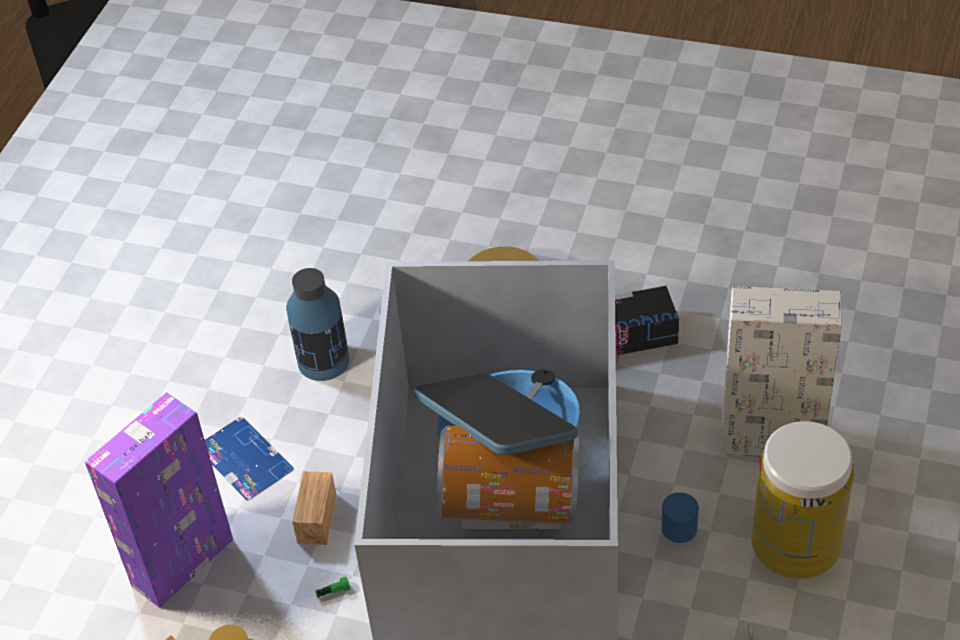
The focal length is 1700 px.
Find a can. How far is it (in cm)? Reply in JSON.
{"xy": [506, 481], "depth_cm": 132.3}
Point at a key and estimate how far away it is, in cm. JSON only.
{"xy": [541, 380], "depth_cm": 146.7}
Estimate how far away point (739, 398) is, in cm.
147.9
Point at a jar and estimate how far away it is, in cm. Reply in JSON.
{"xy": [802, 499], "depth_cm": 136.4}
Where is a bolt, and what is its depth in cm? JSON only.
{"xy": [334, 587], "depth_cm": 145.7}
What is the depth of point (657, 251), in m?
1.718
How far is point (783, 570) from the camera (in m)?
1.437
